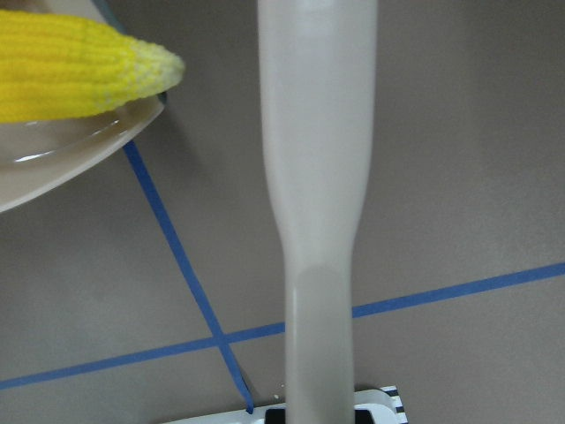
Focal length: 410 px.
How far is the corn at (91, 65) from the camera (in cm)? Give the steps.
True size ≈ 3.9 cm
Edges: (91, 21), (91, 115)
Size in the image = 115 - 21 = 94 px
Depth = focal length · true size / size in the image = 410 · 3.9 / 94 = 17.0 cm
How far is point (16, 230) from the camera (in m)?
0.336
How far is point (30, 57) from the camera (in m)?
0.169
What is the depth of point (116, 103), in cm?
18.0
